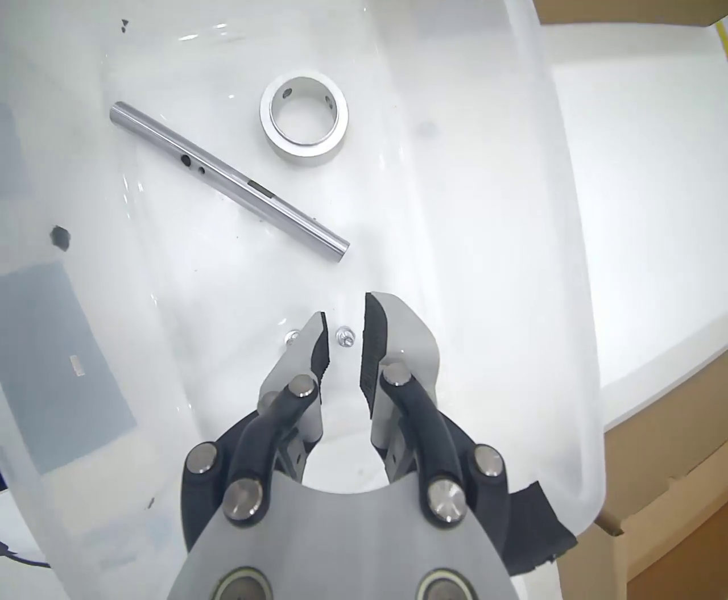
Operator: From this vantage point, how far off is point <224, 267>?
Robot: 6.9 inches.
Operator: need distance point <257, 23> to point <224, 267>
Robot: 6.4 inches.
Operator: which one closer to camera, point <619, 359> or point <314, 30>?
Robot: Point <314, 30>.
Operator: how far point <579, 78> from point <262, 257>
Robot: 11.6 inches.
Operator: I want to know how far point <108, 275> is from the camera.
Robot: 6.4 inches.
